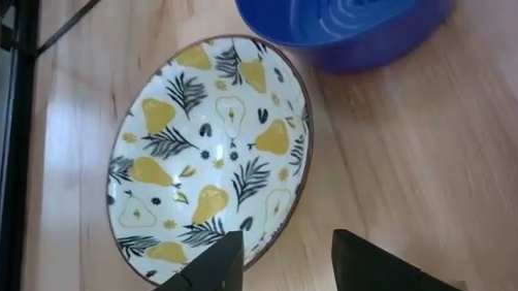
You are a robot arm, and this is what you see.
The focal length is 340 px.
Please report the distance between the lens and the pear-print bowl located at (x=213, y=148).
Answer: 20.4 cm
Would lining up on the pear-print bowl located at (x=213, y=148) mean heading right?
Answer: No
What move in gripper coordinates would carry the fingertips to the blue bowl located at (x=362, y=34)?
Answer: Right 3.1 cm, up 6.8 cm, forward 5.0 cm
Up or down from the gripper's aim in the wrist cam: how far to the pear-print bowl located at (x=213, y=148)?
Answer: Up 0.9 cm
